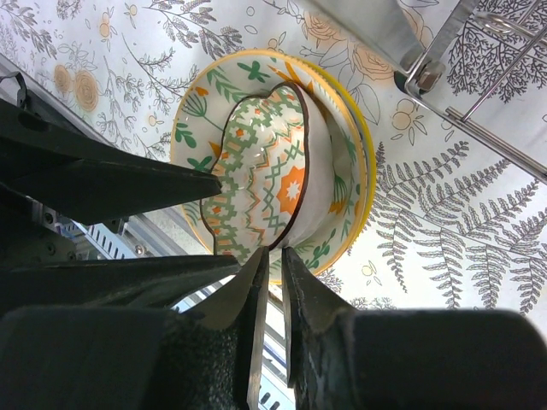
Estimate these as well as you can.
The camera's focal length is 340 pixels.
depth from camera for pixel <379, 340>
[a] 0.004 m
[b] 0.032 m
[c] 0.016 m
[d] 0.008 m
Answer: [b]
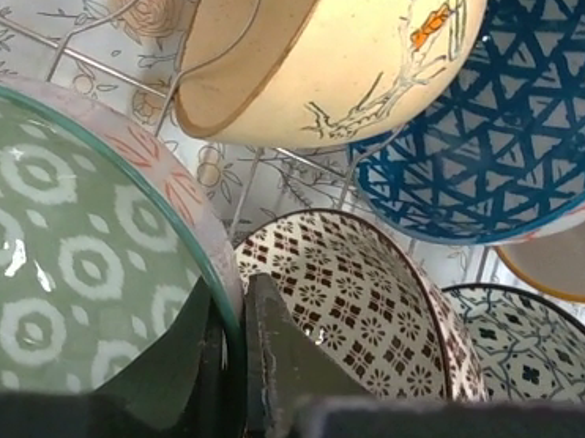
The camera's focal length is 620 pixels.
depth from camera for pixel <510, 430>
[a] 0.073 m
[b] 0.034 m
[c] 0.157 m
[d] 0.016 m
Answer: [b]
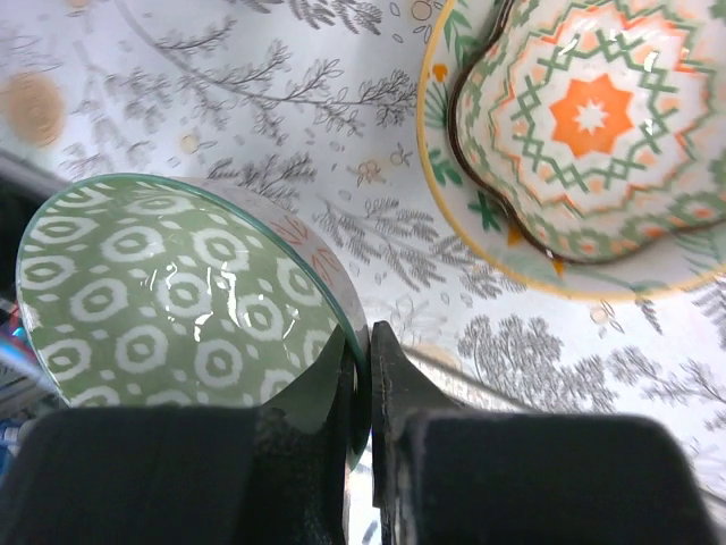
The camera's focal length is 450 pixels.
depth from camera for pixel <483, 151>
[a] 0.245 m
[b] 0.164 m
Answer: [b]
